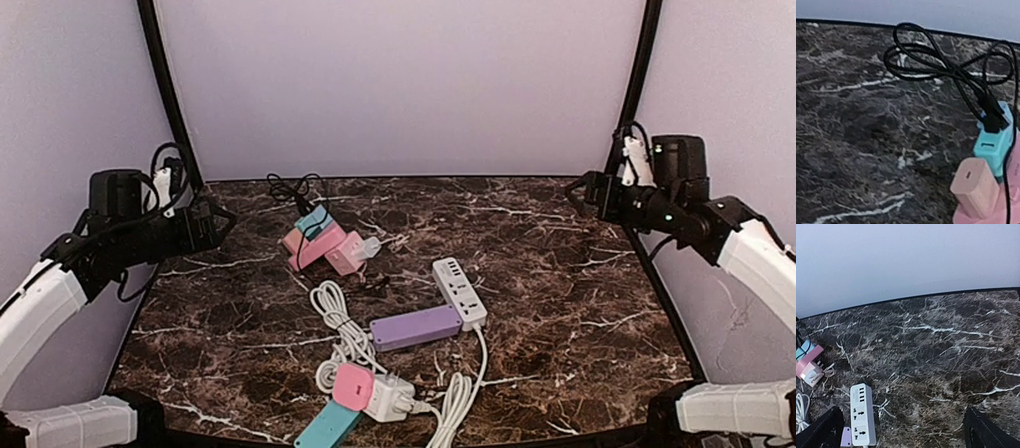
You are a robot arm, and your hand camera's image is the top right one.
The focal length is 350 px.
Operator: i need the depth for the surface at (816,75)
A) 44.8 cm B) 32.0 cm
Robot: A
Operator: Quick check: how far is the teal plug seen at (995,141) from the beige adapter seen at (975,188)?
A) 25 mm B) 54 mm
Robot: B
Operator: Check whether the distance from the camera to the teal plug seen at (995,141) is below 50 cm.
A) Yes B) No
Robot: A
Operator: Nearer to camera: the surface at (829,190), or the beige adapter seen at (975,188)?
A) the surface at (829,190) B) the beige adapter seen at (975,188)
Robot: B
